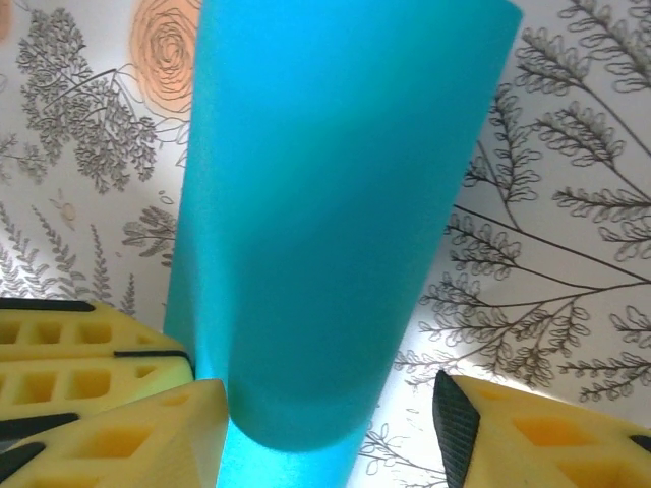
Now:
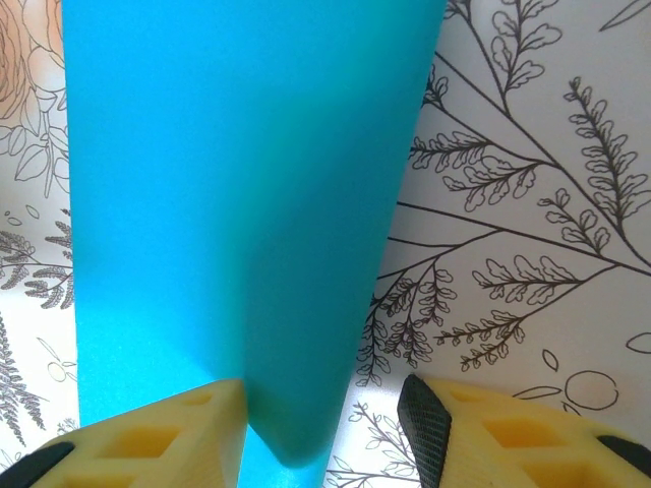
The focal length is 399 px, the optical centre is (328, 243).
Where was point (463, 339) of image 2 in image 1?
[587, 372]
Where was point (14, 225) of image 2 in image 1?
[166, 203]
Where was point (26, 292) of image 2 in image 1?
[163, 262]
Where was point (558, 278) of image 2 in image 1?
out of view
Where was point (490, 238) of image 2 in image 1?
[635, 288]
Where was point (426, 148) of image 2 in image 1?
[588, 200]
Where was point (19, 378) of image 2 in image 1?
hidden
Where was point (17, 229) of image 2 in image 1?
[168, 207]
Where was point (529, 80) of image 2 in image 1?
out of view
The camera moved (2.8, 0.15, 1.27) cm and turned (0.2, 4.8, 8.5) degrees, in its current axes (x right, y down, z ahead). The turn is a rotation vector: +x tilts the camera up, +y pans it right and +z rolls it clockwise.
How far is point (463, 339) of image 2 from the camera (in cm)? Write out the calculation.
Match in image 1: (587, 372)
Lens distortion: small
With the camera's turn undone = (587, 372) rotated by (-0.2, -4.8, -8.5) degrees = (557, 332)
Shift in x = 557 - 463 = 94 px
Pixels from centre = 557 - 328 = 229 px
Depth = (focal length * move right - pixels from centre * move ahead) / shift = (399 * 2.8 - 229 * 1.27) / 94 = (1117.2 - 290.83) / 94 = 826.37 / 94 = 8.8 cm
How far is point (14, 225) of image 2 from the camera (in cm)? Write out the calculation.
Match in image 1: (166, 203)
Lens distortion: small
With the camera's turn undone = (166, 203) rotated by (-0.2, -4.8, -8.5) degrees = (121, 231)
Shift in x = 121 - 14 = 107 px
Pixels from centre = 121 - 328 = -207 px
Depth = (focal length * move right - pixels from centre * move ahead) / shift = (399 * 2.8 - (-207) * 1.27) / 107 = (1117.2 - (-262.89)) / 107 = 1380.09 / 107 = 12.9 cm
